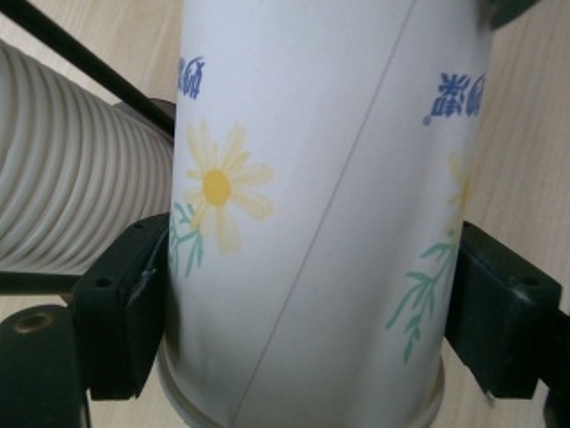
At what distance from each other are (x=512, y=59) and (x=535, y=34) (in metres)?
0.012

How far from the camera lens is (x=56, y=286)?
0.112 m

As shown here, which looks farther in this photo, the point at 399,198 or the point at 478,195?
the point at 478,195

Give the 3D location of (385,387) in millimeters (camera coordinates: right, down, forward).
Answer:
(16, 28, 62)

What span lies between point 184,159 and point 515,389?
0.067 m

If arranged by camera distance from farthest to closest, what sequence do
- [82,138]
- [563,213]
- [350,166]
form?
[563,213]
[82,138]
[350,166]

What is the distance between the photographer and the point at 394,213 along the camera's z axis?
0.175ft

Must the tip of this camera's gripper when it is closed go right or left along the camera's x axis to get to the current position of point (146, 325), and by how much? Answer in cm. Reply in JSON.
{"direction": "left", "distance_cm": 2.8}

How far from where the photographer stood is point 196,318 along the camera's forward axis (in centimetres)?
6.1

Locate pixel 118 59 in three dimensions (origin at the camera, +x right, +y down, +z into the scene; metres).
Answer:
(-0.096, -0.089, 0.215)

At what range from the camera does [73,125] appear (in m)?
0.112

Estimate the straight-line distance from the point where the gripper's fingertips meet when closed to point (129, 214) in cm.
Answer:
6.5

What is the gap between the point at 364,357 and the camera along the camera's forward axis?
0.192 ft

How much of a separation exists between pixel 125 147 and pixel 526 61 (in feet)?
0.506

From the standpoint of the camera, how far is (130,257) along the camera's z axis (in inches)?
2.77

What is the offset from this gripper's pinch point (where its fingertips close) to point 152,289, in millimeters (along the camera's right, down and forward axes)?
(-27, 7, -43)

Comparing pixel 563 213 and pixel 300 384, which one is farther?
pixel 563 213

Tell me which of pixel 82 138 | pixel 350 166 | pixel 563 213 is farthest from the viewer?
pixel 563 213

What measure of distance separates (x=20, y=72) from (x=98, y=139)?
29 mm

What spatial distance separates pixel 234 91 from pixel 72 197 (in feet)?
0.284

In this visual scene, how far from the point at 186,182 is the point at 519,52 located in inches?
6.05

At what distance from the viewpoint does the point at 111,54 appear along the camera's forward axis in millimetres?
218

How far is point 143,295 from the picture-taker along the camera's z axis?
0.219ft

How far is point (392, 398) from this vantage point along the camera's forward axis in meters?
0.065

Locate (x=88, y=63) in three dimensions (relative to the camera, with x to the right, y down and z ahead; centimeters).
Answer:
(-5.8, -4.4, 11.0)

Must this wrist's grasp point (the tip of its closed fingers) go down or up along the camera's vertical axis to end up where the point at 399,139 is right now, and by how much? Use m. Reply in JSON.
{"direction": "up", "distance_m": 0.017}
